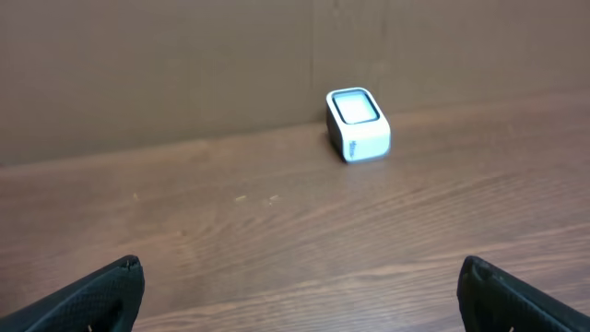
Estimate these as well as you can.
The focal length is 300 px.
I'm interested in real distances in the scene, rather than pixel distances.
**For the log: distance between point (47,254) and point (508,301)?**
51.5 centimeters

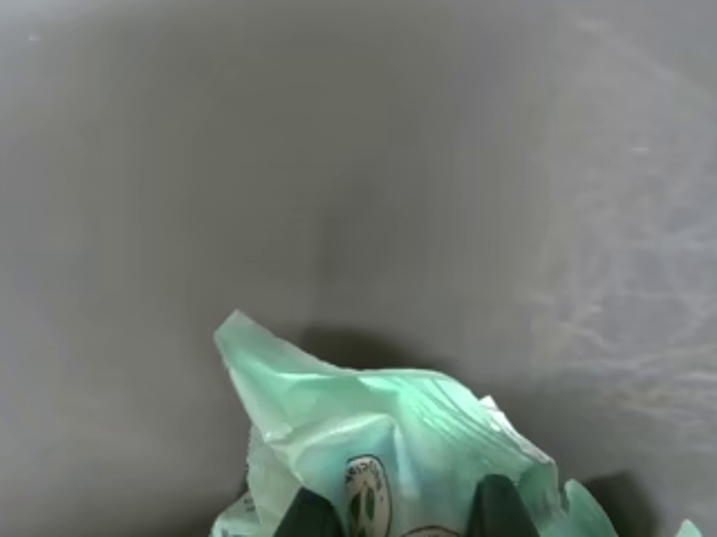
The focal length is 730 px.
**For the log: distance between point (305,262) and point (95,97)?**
4.5 centimeters

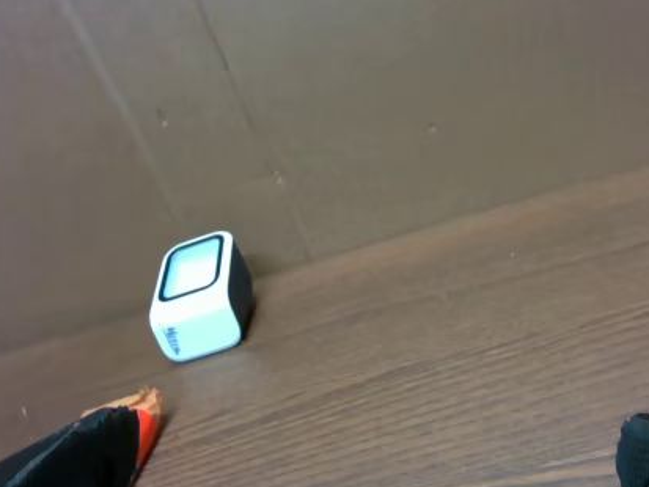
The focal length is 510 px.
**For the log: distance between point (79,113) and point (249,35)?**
23.0 centimeters

